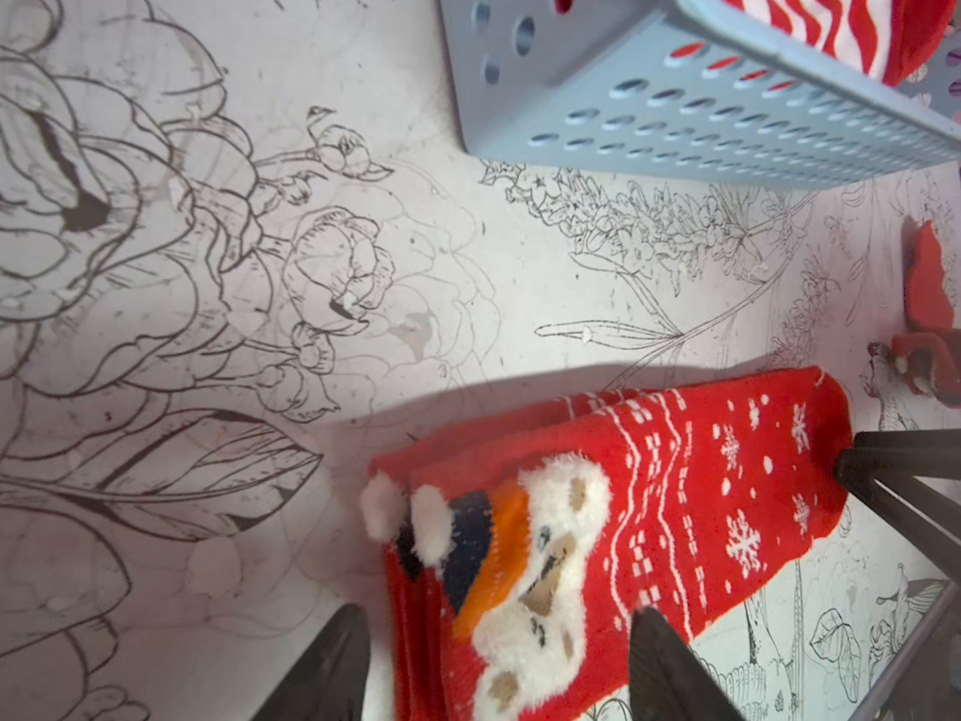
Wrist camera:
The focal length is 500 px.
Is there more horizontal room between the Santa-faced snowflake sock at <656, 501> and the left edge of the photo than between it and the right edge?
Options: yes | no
yes
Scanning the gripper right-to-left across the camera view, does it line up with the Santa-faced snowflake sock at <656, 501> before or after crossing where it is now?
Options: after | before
before
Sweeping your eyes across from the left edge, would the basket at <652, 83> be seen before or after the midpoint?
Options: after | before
after
